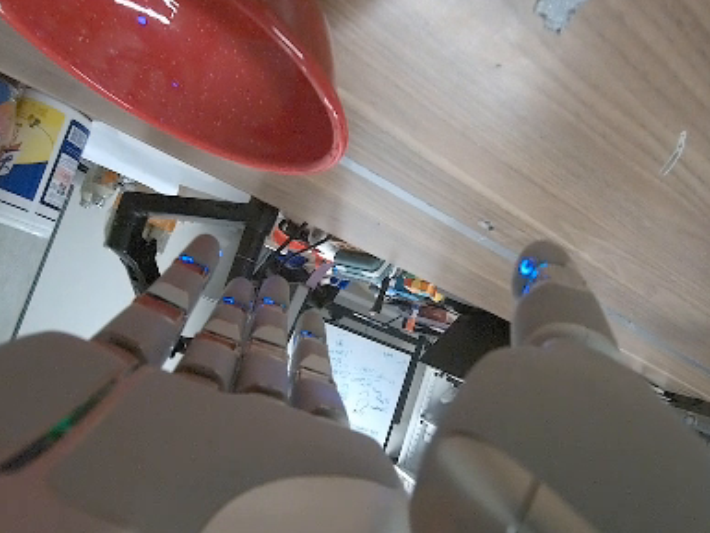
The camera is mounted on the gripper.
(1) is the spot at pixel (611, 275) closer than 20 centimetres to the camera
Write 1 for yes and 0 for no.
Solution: 0
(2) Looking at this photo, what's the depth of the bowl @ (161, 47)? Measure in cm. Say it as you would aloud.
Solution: twenty-two centimetres
